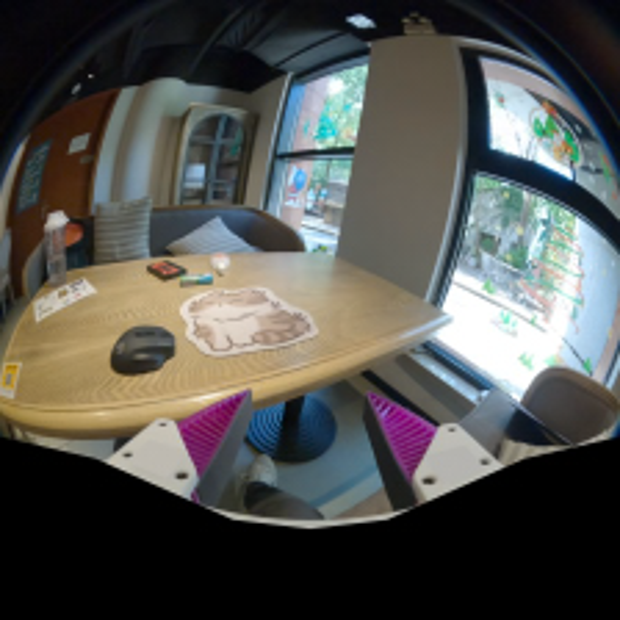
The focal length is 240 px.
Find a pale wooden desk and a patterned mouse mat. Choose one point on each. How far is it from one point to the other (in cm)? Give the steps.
Pale wooden desk: at (333, 327), depth: about 48.6 cm
Patterned mouse mat: at (247, 319), depth: about 45.5 cm
Offset across the image: about 16.8 cm
Depth offset = 48.6 - 45.5 = 3.1 cm
Straight-line distance = sqrt(offset across the image^2 + depth offset^2) = sqrt(16.8^2 + 3.1^2) = 17.1 cm
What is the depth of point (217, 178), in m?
2.244
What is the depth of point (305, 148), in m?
1.876
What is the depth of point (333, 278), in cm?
79.0
